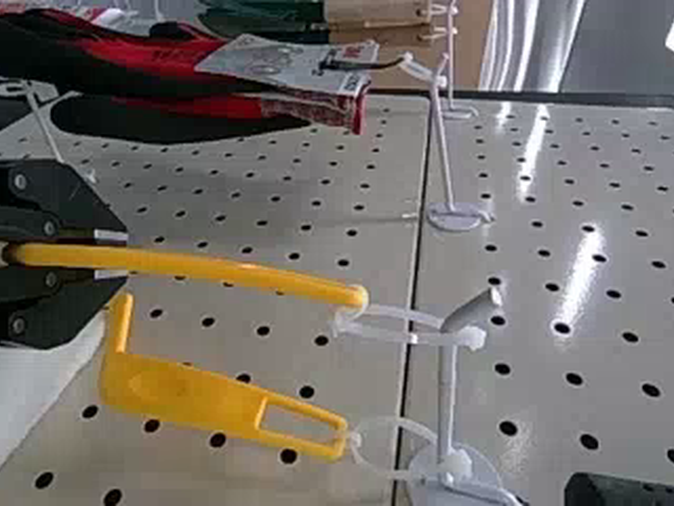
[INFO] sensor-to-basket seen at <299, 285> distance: Not in the image.
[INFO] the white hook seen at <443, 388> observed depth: 12.3 cm.
